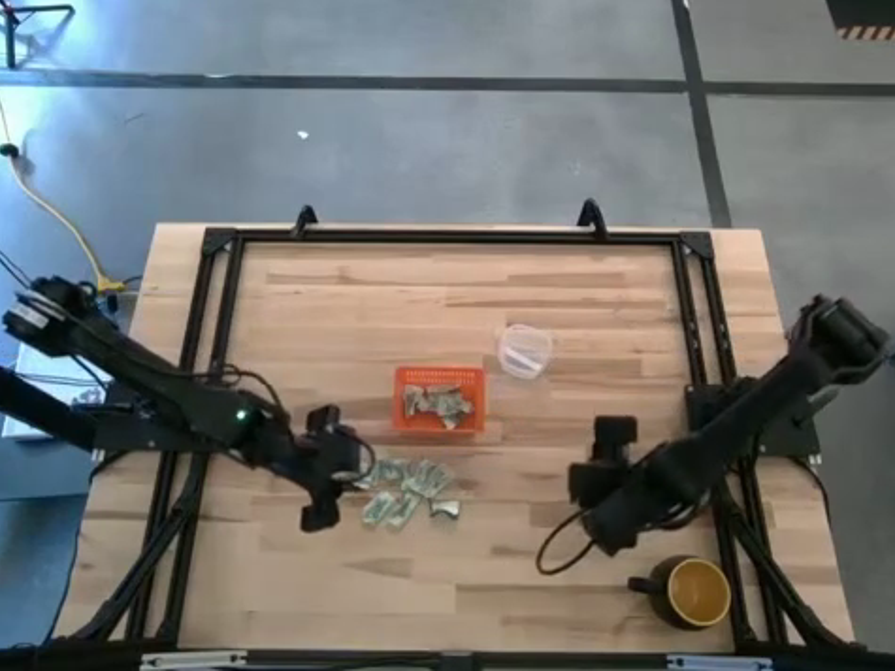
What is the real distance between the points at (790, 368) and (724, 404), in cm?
27.5
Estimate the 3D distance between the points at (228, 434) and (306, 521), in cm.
18.0
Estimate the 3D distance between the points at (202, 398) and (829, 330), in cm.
73.2
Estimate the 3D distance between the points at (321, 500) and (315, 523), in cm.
3.0
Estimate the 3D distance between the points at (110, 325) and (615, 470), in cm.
65.7
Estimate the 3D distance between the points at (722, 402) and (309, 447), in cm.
61.5
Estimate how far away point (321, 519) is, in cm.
80.7
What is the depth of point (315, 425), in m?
0.89
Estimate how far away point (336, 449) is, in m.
0.82
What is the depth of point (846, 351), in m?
0.67
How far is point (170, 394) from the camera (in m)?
0.70
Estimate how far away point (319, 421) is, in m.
0.89
